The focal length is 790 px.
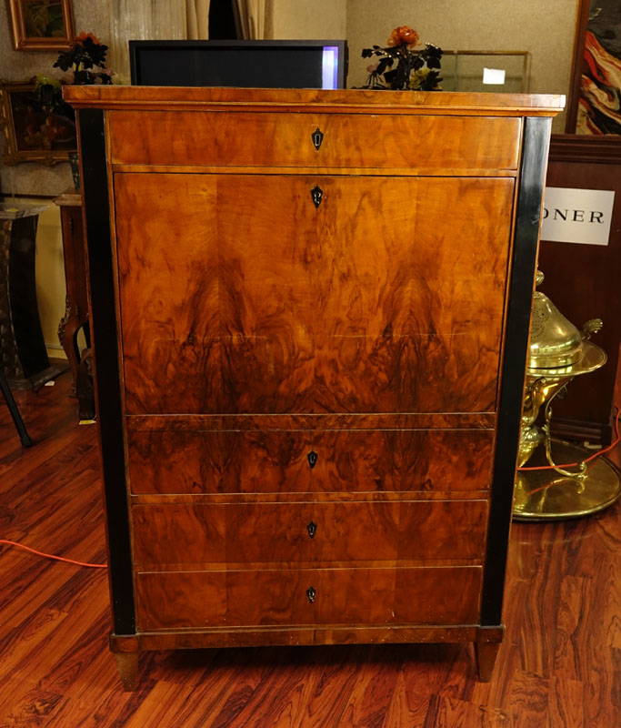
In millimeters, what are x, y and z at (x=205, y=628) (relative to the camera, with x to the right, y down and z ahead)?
(-266, 671, 2008)

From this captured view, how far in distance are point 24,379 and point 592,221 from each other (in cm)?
288

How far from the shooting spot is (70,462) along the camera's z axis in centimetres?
334

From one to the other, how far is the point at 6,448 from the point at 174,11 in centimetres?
210

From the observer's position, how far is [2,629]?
7.53ft

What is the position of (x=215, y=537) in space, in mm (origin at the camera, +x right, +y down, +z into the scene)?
(-235, 426, 1942)

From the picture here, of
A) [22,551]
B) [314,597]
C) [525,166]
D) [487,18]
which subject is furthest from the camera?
[487,18]

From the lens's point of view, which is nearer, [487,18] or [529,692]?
[529,692]

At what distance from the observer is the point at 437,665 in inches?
85.5

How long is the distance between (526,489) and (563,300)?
85 centimetres

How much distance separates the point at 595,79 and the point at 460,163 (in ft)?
14.8

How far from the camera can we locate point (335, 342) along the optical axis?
5.90ft

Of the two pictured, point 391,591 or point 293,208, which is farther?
point 391,591

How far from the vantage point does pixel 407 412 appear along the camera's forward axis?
1858 mm

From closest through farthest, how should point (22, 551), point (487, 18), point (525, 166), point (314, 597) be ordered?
point (525, 166) → point (314, 597) → point (22, 551) → point (487, 18)

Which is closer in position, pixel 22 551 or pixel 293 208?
pixel 293 208

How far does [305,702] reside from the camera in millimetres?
2027

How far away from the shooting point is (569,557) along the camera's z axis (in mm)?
2703

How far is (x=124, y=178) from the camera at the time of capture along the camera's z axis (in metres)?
1.66

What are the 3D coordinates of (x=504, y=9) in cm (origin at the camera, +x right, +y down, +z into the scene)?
(151, -276, 614)

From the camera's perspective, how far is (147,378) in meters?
1.80

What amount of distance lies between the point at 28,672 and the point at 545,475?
2043 mm

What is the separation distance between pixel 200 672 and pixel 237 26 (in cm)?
327
